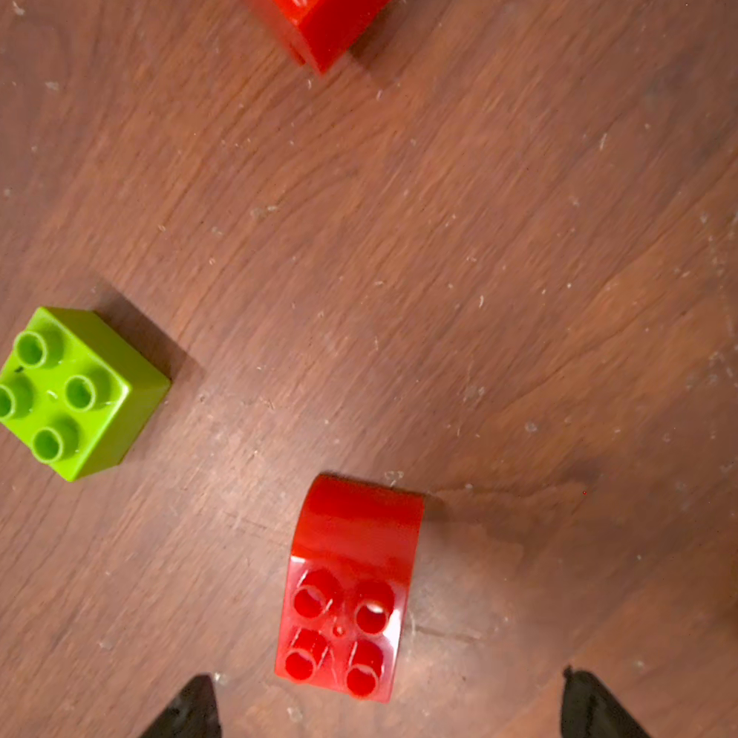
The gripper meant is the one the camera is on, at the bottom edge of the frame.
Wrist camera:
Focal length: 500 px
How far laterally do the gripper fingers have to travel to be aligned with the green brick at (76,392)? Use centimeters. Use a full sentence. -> Centering the tool tip on the green brick at (76,392) calls for a sideways translation of 8 centimeters left.
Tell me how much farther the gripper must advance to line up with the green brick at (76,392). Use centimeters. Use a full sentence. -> Looking down the gripper's axis, the fingertips are behind the green brick at (76,392) by 5 centimeters.
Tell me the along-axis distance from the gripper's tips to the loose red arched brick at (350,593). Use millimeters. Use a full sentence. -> The approach depth from the fingertips to the loose red arched brick at (350,593) is about 31 millimeters.
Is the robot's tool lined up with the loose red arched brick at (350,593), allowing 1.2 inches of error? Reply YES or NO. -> YES
